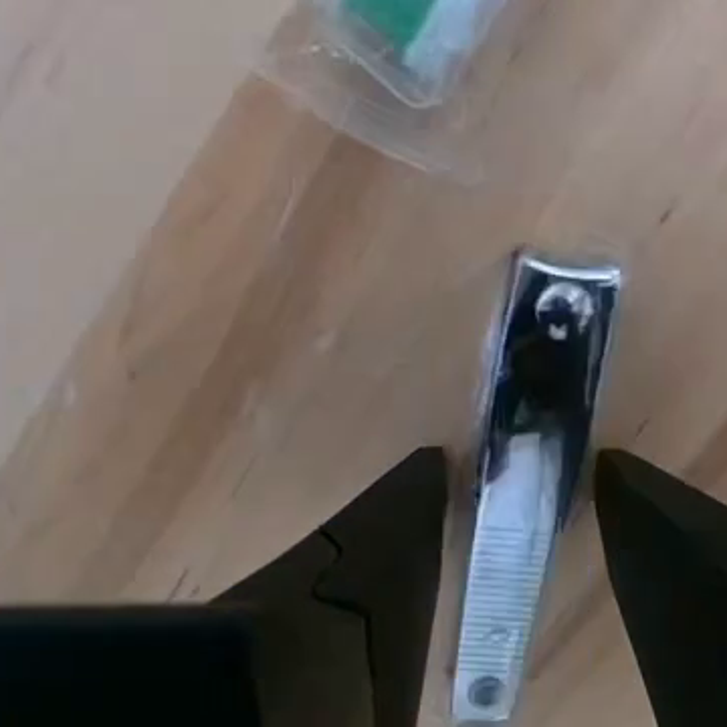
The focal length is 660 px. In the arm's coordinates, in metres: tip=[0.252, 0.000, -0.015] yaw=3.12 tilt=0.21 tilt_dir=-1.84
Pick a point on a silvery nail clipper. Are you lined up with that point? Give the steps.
Silvery nail clipper: pixel (532, 465)
Going straight down, the gripper lands at: (524, 483)
Error right in the picture ≈ 0.000 m
Error up in the picture ≈ 0.006 m
Picture right, in the arm's axes = (cos(yaw), sin(yaw)) = (cos(3.12), sin(3.12)) = (-1.000, 0.022)
Picture up, in the arm's axes = (-sin(yaw), cos(yaw)) = (-0.022, -1.000)
Move = error right * picture right + error up * picture up = 0.000 * (-1.000, 0.022) + 0.006 * (-0.022, -1.000) = (0.000, -0.006) m
New position = tip + move = (0.252, 0.000) + (0.000, -0.006) = (0.252, -0.006) m
Distance to move = sqrt(0.000^2 + (-0.006)^2) = 0.006 m
Lined up (within 0.02 m)? 0.006 < 0.02, so yes
